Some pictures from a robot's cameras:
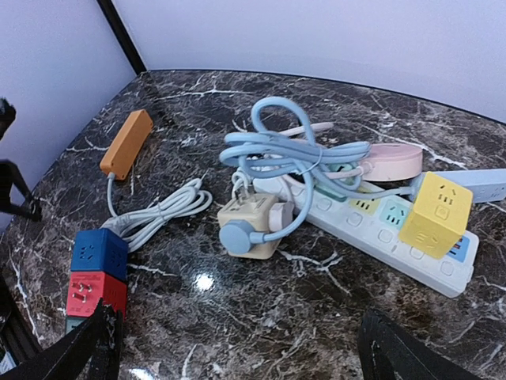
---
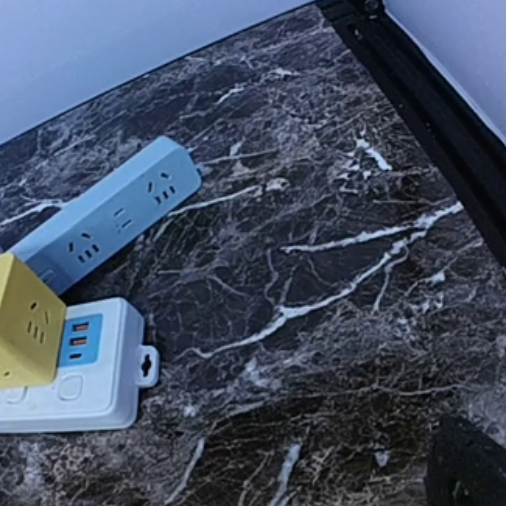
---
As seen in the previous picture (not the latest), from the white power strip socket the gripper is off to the left.
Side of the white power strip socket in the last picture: left.
